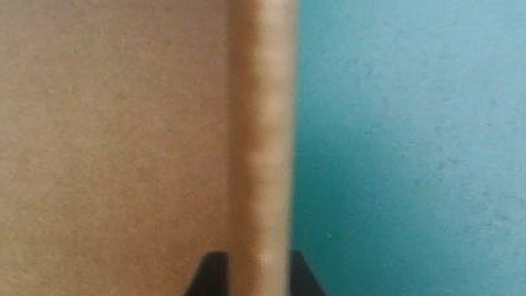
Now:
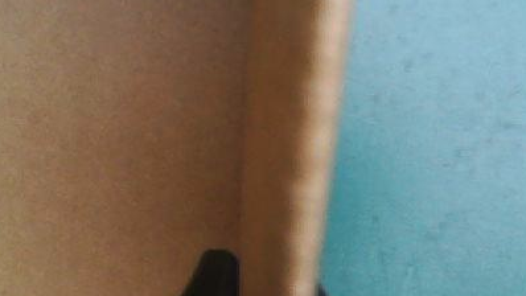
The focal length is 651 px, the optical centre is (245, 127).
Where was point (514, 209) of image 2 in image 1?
[500, 275]
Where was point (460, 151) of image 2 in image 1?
[468, 228]
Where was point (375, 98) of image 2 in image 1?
[417, 182]
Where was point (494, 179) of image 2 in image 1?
[489, 251]
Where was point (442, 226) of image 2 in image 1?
[448, 276]
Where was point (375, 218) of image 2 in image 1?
[404, 261]
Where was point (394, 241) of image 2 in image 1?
[414, 279]
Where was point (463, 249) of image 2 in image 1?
[461, 295]
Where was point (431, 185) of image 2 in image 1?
[445, 246]
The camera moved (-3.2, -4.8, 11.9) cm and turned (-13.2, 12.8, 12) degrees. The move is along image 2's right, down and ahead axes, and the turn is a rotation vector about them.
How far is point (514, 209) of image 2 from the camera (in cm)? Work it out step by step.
In image 1: (500, 275)
Lens distortion: small
With the camera's turn undone = (500, 275) rotated by (13.2, -12.8, -12) degrees = (349, 82)
Disparity in x = 349 − 514 = -165 px
Pixels from centre = 349 − 245 = 104 px
Depth = (focal length × move right − pixels from centre × move ahead) ÷ disparity = (651 × (-3.2) − 104 × 11.9) ÷ (-165) = (-2083.2 − 1237.6) ÷ (-165) = -3320.8 ÷ (-165) = 20.1 cm
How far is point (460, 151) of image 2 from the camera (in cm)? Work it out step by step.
In image 1: (468, 228)
Lens distortion: small
With the camera's turn undone = (468, 228) rotated by (13.2, -12.8, -12) degrees = (315, 45)
Disparity in x = 315 − 460 = -145 px
Pixels from centre = 315 − 245 = 70 px
Depth = (focal length × move right − pixels from centre × move ahead) ÷ disparity = (651 × (-3.2) − 70 × 11.9) ÷ (-145) = (-2083.2 − 833) ÷ (-145) = -2916.2 ÷ (-145) = 20.1 cm
